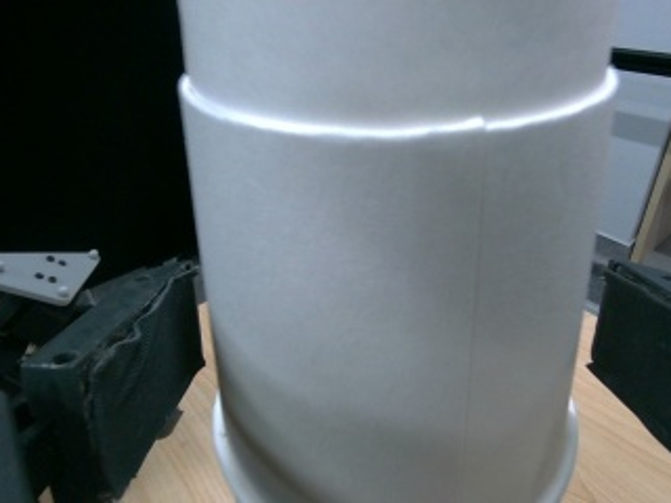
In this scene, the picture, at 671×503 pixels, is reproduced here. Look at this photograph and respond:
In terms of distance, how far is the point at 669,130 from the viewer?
1256 mm

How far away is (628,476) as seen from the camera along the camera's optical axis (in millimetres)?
334

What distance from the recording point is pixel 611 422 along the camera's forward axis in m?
0.372

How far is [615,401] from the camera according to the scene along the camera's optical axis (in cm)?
38.7

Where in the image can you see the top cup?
[391, 315]

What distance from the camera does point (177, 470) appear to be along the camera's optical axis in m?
0.376

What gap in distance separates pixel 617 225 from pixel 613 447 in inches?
53.96

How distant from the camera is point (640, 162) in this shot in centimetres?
134.9

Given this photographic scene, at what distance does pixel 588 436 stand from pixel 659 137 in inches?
50.37

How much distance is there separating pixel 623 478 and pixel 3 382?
1.396 feet

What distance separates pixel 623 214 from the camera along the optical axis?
145.7cm

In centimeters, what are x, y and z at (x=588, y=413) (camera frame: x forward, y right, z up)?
(38.2, 21.9, -14.1)

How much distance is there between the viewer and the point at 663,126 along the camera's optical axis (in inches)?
49.71

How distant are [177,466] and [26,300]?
0.630 feet

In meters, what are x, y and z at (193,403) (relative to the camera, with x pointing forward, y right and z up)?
(0.429, -0.130, -0.141)
